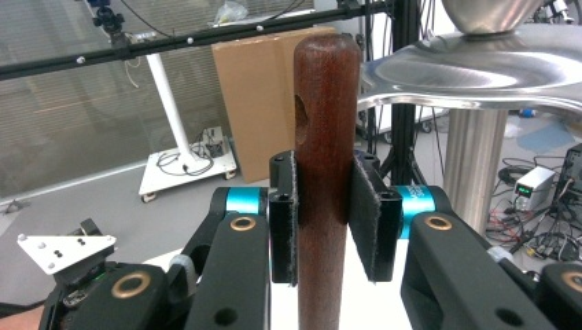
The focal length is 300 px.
**the depth at the dark wooden handle near (327, 171)?
[a] 0.6ft
[b] 1.1ft
[c] 0.3ft**
[c] 0.3ft

**ok so the surface at (212, 74) and the surface at (408, 157), which one is further away from the camera in this shot
[a] the surface at (408, 157)
[b] the surface at (212, 74)**
[b] the surface at (212, 74)

**Please report the distance between the lens and the surface at (131, 175).
[a] 65.8ft
[b] 32.5ft
[c] 16.0ft
[d] 7.9ft**
[d] 7.9ft

**What depth would a depth sensor at the camera report for the surface at (220, 95)?
[a] 5.5ft
[b] 16.2ft
[c] 11.3ft
[d] 7.9ft**
[d] 7.9ft

**Please report the distance between the lens and the surface at (143, 146).
[a] 14.7ft
[b] 4.4ft
[c] 8.1ft**
[c] 8.1ft

**3.6ft: is the surface at (37, 151) farther than that from the camera?
[a] Yes
[b] No**
[a] Yes

